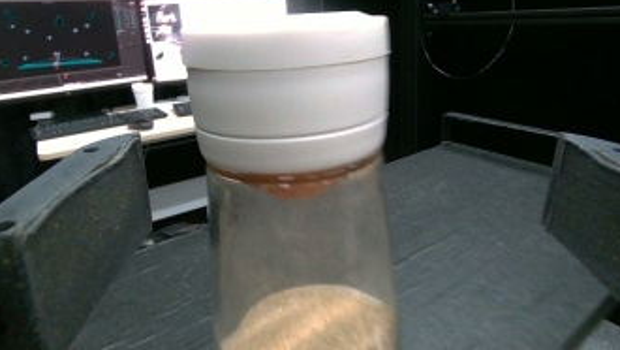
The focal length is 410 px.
Input: What gripper opening do I need for the lid @ (292, 42) (mm)? Answer in a sentence.
Output: My estimate is 11mm.
Input: In the real world, how long is the lid @ (292, 42) (mm)? Answer in a sentence.
Output: My estimate is 50mm.
